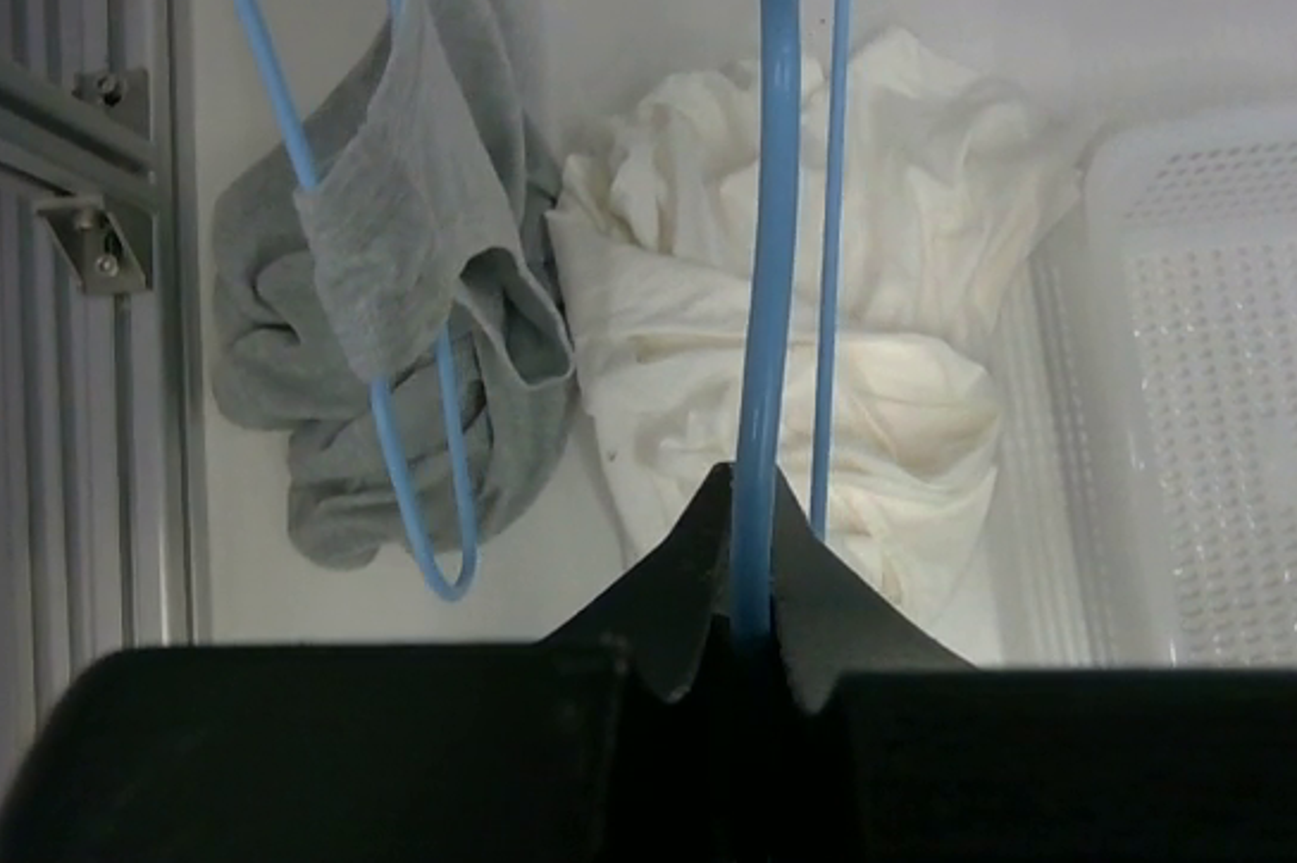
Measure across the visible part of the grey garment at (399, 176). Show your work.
True span ≈ 17.2 cm
Edges: (231, 187), (557, 166)
Apparent span = √((557 − 231)² + (187 − 166)²) = 327 px
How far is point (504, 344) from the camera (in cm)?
40.7
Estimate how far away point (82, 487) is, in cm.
50.3
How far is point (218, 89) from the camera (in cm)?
53.1
